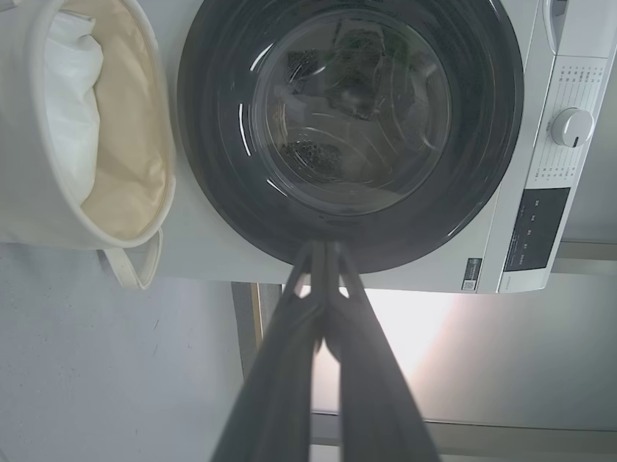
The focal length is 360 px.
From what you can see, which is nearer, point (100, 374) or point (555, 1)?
point (555, 1)

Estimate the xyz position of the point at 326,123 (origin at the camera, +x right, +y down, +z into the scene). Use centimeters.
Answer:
(2.8, -17.4, 57.5)

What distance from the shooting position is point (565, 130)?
48.4 cm

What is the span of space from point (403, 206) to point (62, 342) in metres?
0.664

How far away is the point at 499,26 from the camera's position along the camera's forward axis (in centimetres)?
42.5

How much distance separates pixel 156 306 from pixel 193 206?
491mm

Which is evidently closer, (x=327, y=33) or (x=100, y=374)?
(x=327, y=33)

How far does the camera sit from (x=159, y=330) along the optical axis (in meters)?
1.057

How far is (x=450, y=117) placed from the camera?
1.677 ft

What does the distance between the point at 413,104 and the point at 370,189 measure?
0.486 feet

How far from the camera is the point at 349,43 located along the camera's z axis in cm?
51.3

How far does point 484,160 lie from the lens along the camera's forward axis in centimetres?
49.7

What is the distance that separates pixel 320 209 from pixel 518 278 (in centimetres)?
36.8

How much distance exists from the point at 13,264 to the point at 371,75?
0.622 metres

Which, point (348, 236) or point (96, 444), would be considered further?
point (96, 444)

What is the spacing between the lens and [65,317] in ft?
2.293

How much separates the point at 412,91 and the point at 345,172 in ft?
0.531

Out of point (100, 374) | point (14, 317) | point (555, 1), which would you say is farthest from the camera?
point (100, 374)

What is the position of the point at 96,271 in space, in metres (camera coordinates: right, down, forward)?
(-0.436, 0.083, 0.776)

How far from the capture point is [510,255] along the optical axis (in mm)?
598

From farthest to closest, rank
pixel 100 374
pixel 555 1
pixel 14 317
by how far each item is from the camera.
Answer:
pixel 100 374, pixel 14 317, pixel 555 1

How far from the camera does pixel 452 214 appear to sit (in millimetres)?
543

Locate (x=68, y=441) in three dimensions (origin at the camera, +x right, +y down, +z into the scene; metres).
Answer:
(-0.463, 0.407, 0.733)
